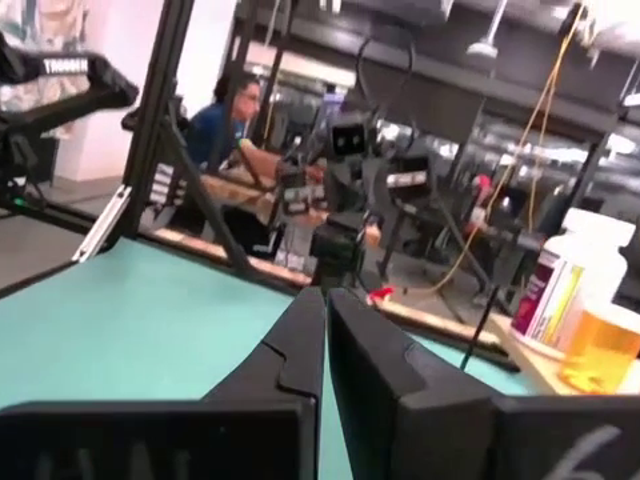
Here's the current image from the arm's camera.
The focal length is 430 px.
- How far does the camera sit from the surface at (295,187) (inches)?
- 20.8 inches
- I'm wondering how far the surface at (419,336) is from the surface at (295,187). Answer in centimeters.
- 41.9 centimeters
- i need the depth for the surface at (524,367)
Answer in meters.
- 0.388 meters
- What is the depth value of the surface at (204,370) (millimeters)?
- 480 millimeters
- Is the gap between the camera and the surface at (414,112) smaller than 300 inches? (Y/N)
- Y
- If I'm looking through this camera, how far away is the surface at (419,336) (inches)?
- 31.5 inches
